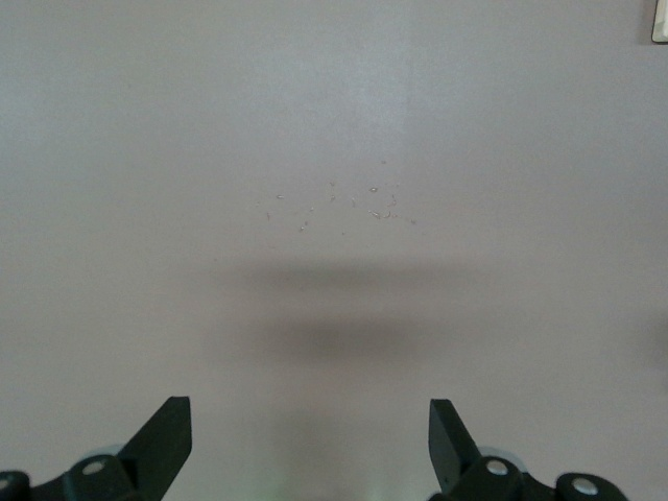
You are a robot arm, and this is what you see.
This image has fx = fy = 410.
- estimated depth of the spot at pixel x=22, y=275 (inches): 20.3
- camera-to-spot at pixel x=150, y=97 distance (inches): 18.2
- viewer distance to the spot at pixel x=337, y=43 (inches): 17.3
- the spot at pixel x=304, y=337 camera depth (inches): 20.2
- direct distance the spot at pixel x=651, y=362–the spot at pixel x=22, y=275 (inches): 31.5
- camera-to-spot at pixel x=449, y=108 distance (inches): 17.6
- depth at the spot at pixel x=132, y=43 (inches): 17.7
